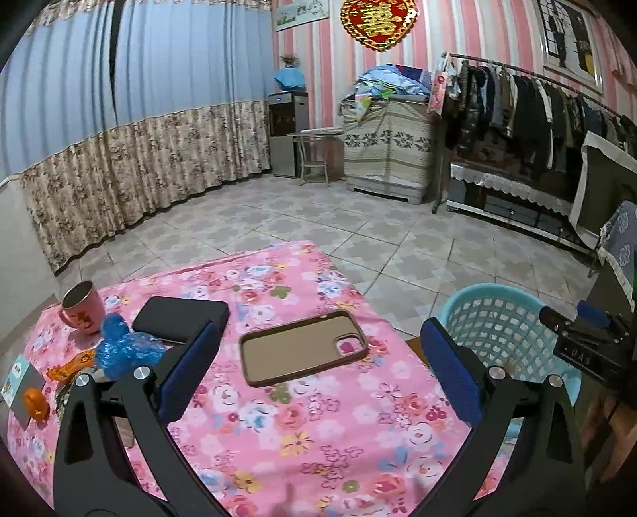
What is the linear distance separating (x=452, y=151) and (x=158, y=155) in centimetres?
265.5

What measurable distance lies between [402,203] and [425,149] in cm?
50.4

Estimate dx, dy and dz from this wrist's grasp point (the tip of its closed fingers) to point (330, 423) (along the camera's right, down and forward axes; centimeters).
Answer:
(1.1, 12.8, 6.3)

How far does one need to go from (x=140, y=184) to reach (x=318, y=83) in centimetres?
215.3

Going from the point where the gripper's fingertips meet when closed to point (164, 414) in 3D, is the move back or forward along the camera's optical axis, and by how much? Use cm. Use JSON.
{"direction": "back", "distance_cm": 7.8}

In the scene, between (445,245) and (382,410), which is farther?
(445,245)

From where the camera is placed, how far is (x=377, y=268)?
1213 millimetres

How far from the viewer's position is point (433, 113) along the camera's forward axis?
4.871ft

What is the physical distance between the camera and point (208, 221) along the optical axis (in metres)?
1.794

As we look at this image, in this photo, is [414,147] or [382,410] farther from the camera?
[414,147]

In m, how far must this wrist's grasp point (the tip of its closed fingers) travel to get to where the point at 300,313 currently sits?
0.200

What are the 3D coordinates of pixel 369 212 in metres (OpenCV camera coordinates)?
(0.382, -0.305, 1.813)

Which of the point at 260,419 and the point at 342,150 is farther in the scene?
the point at 342,150

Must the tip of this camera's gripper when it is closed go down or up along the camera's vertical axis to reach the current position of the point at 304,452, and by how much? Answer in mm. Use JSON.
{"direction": "down", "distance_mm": 143}

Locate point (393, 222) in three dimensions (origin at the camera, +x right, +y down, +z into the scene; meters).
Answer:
(0.520, -0.209, 1.649)

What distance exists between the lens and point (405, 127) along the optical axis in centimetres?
166.5

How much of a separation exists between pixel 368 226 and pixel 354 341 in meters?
1.380

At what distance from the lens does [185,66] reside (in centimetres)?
162.4

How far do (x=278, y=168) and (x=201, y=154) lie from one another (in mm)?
955

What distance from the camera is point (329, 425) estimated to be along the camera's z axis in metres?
0.191

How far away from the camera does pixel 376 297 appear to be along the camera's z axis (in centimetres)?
103.1

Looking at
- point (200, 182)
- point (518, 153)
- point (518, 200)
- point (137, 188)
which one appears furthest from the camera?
point (200, 182)

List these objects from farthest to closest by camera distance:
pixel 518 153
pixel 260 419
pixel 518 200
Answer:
pixel 518 200 > pixel 518 153 > pixel 260 419

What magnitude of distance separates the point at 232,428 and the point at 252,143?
9.635ft

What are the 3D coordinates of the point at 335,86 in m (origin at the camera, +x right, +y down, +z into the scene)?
(0.188, -1.811, 2.225)

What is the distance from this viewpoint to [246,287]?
0.374m

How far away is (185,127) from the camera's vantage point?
195.2cm
